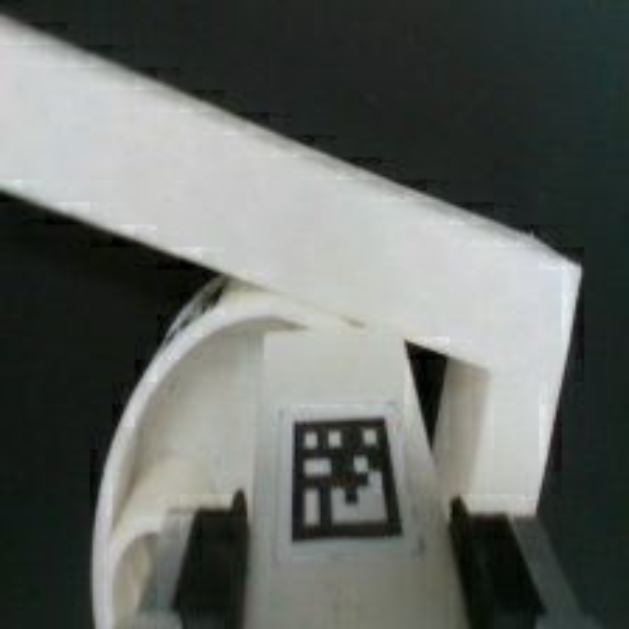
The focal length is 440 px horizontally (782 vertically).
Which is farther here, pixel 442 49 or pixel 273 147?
pixel 442 49

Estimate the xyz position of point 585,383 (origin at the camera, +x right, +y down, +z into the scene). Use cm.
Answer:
(9.3, 1.5, 15.6)

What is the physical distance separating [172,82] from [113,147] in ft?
0.108

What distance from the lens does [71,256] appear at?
0.140 meters

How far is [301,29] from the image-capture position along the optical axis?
0.442ft

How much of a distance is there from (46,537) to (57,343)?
0.132 ft

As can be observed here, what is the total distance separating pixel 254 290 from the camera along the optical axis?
4.61 inches

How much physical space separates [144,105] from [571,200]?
0.432 ft

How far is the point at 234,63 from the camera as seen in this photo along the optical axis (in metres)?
0.135

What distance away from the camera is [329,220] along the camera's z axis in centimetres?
11.4

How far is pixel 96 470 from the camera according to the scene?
0.495ft

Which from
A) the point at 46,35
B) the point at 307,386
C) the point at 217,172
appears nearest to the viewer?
the point at 307,386

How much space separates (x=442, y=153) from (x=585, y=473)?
0.282 ft

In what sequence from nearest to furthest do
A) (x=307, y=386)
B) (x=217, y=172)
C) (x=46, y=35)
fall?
(x=307, y=386) < (x=217, y=172) < (x=46, y=35)

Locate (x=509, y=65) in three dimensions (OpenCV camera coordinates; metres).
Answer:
(0.060, -0.043, 0.140)

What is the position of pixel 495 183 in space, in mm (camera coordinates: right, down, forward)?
(57, -23, 145)

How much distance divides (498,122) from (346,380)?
0.278 ft

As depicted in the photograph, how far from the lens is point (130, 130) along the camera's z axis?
4.22 inches

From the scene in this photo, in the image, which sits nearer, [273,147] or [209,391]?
[273,147]

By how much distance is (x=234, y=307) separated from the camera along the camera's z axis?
0.115 metres

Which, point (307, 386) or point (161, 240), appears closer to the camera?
point (307, 386)

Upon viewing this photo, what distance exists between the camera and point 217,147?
0.109m
